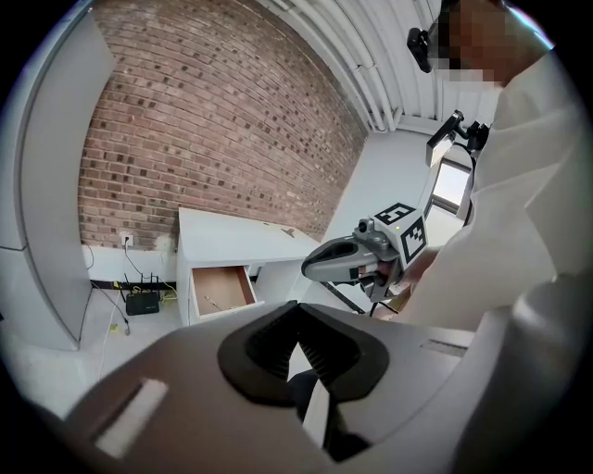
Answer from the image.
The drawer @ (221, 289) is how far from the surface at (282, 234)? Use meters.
about 0.695 m
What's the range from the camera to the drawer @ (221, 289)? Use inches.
about 26.8 in
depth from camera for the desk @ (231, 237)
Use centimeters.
about 76.4 cm
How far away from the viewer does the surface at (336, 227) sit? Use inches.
about 84.9 in
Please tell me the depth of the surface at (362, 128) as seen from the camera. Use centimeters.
about 167.2 cm
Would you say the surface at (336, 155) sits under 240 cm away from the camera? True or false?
true
